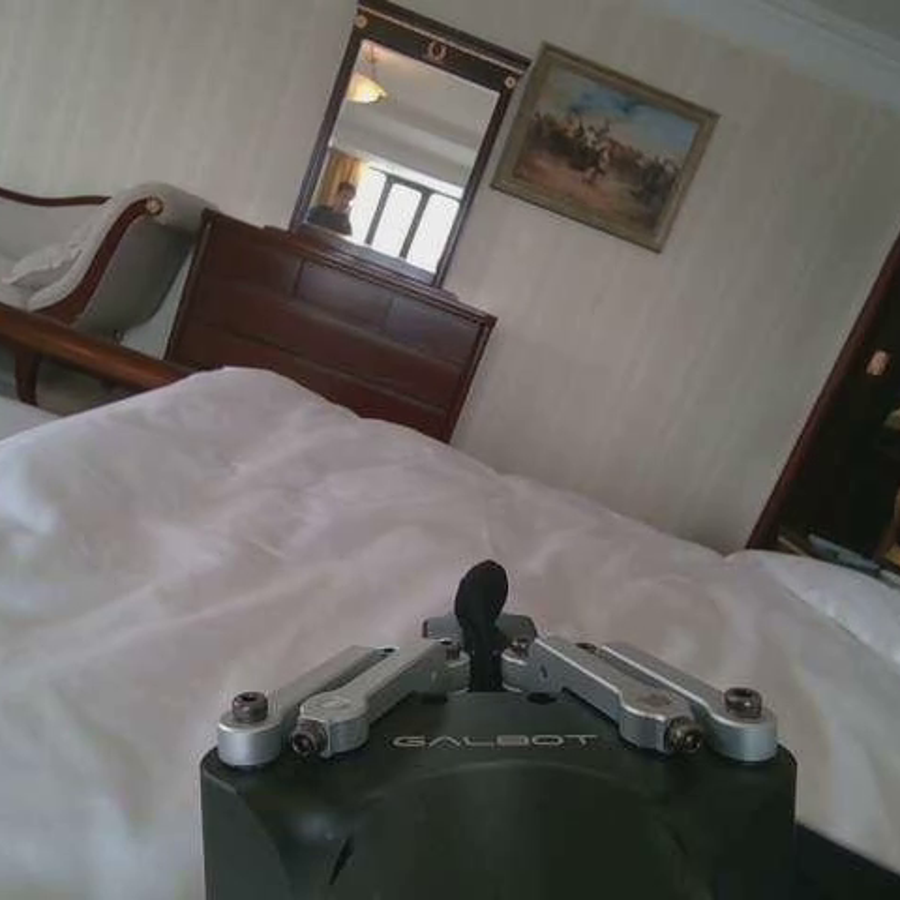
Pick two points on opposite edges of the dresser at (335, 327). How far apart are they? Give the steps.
True size ≈ 114.2 cm
Opposite edges: (186, 284), (475, 368)
Size in the image = √((475 - 186)² + (368 - 284)²) = 301 px
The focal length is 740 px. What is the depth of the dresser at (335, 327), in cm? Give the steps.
Distance = focal length × true size / size in the image = 740 × 114.2 / 301 = 280.8 cm
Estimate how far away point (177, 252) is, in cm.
283.9
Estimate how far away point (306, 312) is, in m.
2.816
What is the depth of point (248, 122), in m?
3.101
